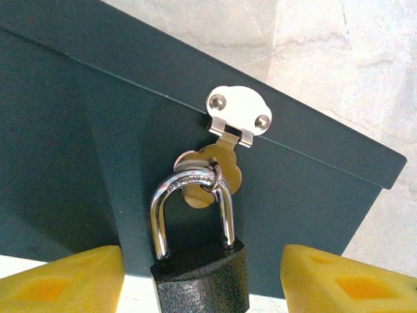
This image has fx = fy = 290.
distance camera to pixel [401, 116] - 0.288m
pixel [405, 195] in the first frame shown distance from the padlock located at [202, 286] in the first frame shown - 0.330m
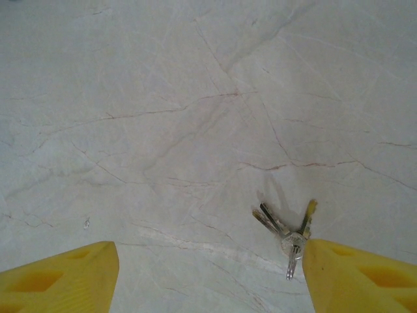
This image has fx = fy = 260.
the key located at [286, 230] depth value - 0.163m
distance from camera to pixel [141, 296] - 0.201m
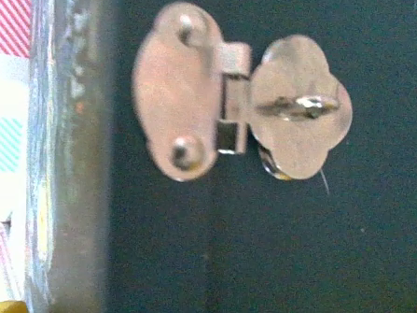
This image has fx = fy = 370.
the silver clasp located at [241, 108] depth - 0.060m
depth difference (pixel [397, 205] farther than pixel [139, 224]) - 0.024m
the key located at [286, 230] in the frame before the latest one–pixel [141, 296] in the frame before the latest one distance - 0.126m
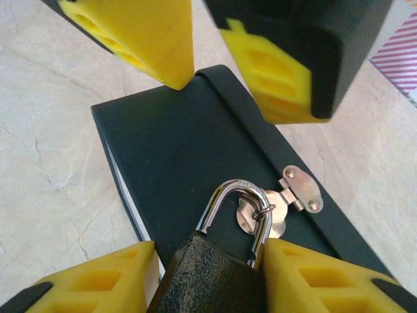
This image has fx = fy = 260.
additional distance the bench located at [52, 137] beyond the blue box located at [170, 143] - 0.126m
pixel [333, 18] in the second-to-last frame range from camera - 0.071m
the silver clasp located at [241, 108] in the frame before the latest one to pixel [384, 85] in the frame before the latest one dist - 0.036m
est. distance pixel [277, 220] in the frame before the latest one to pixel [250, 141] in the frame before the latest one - 0.015m
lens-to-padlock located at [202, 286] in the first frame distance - 0.085m
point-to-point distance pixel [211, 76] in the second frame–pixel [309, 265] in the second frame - 0.127m
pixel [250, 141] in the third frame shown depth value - 0.063m
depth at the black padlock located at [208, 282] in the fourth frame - 0.074m
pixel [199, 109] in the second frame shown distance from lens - 0.174m
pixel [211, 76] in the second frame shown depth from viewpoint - 0.170m
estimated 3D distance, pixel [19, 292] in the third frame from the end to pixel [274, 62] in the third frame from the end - 0.159m
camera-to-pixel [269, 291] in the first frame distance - 0.119m
